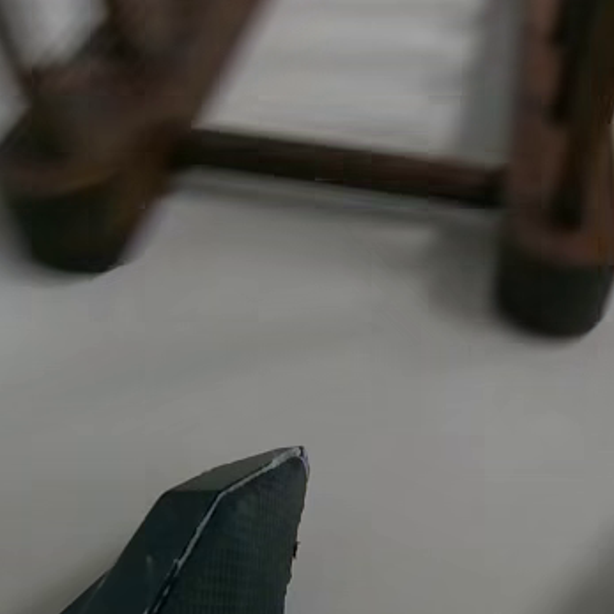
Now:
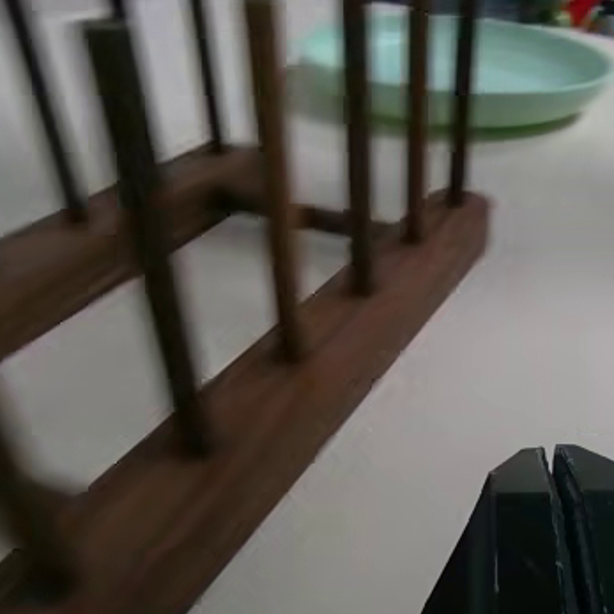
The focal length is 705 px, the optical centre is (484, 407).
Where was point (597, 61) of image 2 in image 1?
out of view
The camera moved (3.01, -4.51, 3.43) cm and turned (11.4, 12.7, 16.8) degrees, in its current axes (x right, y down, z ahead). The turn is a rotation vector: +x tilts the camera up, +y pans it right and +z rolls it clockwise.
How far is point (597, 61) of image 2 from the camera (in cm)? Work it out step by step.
Match in image 1: out of view, so can't triangulate
Depth by eye ≈ 44.5 cm
